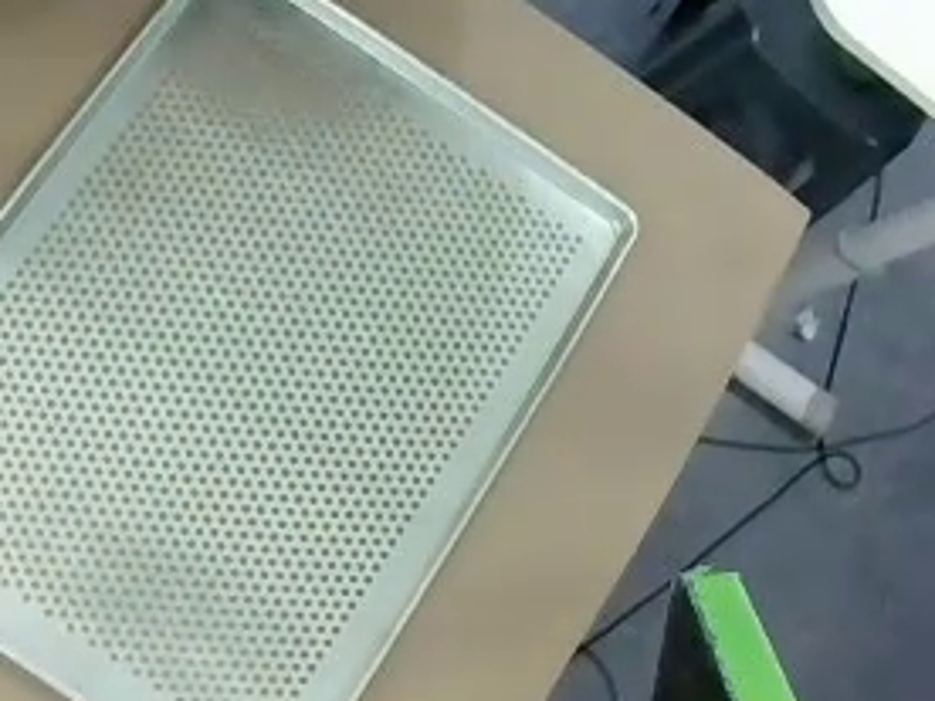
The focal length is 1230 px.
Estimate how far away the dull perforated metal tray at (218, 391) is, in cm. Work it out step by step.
Physical size ≈ 40.9 cm
Edge pixels: (28, 669), (433, 72)
Size in pixels = √((433 - 28)² + (669 - 72)²) = 721 px
Distance from the camera = focal length × physical size / size in pixels = 1230 × 40.9 / 721 = 69.8 cm
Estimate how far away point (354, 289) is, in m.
0.687
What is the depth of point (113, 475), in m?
0.644
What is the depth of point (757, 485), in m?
1.620
